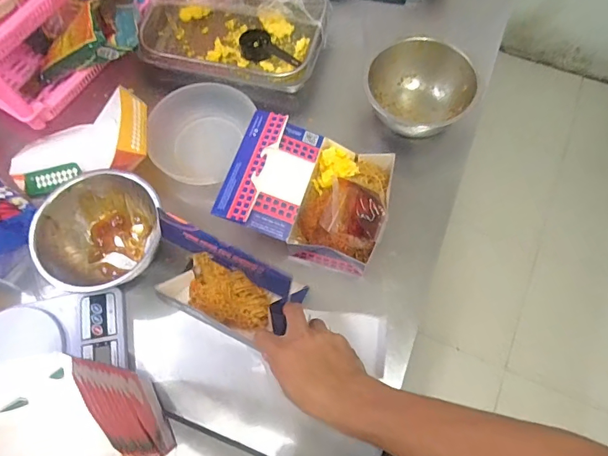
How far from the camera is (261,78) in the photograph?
68.6 cm

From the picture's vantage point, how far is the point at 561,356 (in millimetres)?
1372

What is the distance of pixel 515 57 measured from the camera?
1.662 metres

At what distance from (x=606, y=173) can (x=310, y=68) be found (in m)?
1.303

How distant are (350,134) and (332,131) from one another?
0.105ft

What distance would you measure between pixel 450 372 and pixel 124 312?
1007mm

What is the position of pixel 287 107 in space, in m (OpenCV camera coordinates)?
(-0.029, -0.208, 0.742)

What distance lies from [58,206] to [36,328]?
6.56 inches

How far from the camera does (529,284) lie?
1.413m

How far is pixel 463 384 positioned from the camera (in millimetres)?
1257

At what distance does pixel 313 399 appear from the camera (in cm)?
44.7

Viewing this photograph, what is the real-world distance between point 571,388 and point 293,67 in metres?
1.318

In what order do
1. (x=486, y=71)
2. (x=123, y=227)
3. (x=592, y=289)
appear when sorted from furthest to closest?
(x=592, y=289), (x=486, y=71), (x=123, y=227)

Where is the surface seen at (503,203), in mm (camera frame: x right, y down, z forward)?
(668, -81, 1442)

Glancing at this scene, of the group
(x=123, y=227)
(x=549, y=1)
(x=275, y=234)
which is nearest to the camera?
(x=275, y=234)

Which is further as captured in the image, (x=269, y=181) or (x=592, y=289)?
(x=592, y=289)

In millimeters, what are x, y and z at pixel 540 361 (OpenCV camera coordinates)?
(767, 432, 1396)

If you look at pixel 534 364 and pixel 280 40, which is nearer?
pixel 280 40

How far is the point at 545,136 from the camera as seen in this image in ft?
5.086

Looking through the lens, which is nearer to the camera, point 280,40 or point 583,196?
point 280,40

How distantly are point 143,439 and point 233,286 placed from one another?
0.214 meters

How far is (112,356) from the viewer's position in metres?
0.564

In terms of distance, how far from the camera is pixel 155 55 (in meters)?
0.703
